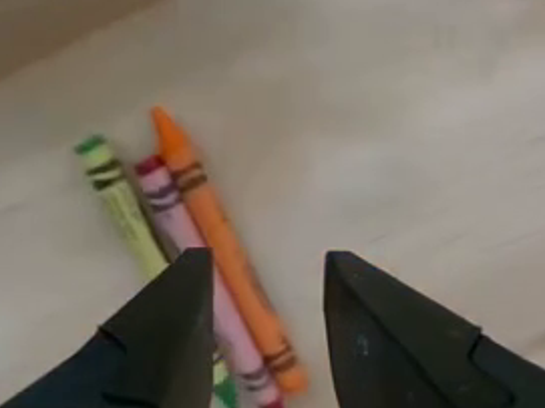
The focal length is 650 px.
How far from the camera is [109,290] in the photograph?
0.616ft

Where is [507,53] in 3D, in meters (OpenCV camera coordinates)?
(0.064, -0.042, 0.183)

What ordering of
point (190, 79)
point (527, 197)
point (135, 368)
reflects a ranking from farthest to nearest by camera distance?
point (527, 197) > point (190, 79) > point (135, 368)

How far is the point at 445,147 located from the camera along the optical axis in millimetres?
188

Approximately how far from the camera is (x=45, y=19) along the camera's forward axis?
166 millimetres

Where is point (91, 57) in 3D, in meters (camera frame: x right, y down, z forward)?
(-0.049, -0.040, 0.170)

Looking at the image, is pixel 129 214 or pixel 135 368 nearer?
pixel 135 368

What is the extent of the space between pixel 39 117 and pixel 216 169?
0.167ft

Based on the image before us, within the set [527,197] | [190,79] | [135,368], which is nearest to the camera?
[135,368]

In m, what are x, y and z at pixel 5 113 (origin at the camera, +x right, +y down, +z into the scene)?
(-0.073, -0.025, 0.171)

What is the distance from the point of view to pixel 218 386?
0.195 meters

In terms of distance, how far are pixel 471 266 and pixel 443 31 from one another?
0.069 metres

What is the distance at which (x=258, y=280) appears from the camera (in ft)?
0.630

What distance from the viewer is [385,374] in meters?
0.082

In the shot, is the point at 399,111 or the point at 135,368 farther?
the point at 399,111

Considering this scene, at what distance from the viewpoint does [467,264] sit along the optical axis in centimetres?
19.8

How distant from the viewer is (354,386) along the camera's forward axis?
93 mm

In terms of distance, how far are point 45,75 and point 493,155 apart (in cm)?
12.7

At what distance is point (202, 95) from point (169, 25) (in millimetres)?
21

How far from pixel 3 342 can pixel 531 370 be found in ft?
0.527

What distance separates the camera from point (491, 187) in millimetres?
193

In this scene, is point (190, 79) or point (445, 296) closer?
point (190, 79)

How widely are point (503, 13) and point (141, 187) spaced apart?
0.360ft
